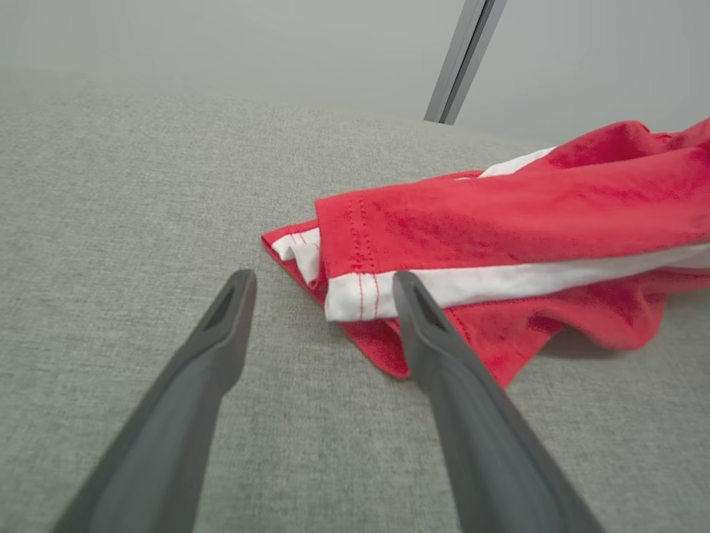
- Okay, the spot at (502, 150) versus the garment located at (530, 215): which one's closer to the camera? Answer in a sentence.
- Of the two, the spot at (502, 150) and the garment located at (530, 215), the one nearest the camera is the garment located at (530, 215).
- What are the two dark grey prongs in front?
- Gripper fingers
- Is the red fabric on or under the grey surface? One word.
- On
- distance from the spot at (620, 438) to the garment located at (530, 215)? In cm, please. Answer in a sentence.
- The Euclidean distance from the spot at (620, 438) to the garment located at (530, 215) measures 9.6 cm.
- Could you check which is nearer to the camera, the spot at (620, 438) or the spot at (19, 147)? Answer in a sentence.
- Comparing the spot at (620, 438) with the spot at (19, 147), the nearer to the camera is the spot at (620, 438).
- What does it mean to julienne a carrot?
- Cut it into thin strips
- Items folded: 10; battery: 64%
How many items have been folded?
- 10 items
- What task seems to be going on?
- Handling a garment
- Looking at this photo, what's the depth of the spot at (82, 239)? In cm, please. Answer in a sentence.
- The depth of the spot at (82, 239) is 16.1 cm.
